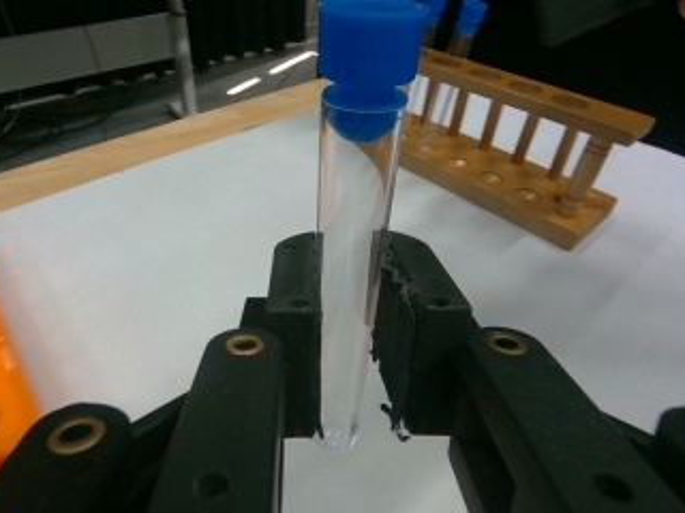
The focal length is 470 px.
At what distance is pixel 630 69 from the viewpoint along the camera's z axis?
0.85 m

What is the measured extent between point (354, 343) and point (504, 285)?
225mm

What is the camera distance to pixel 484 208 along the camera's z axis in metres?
0.36

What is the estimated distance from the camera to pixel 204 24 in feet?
6.95

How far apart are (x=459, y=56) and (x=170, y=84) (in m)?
2.02

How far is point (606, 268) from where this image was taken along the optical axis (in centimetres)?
31.5

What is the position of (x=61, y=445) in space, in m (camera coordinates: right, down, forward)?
(-0.035, 0.024, 0.055)

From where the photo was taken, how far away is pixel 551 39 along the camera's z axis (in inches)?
7.41

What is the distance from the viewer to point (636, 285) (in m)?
0.30

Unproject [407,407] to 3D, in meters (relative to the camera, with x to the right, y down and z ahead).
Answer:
(0.011, 0.027, 0.083)

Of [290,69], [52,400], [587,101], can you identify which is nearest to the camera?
[52,400]

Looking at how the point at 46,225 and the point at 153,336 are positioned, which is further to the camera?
the point at 46,225

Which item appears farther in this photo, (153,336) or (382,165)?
(153,336)

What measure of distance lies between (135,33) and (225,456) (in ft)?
6.05

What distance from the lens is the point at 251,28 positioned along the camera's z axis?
7.574 feet

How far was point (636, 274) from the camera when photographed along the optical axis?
31.3cm

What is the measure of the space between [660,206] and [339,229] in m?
0.39
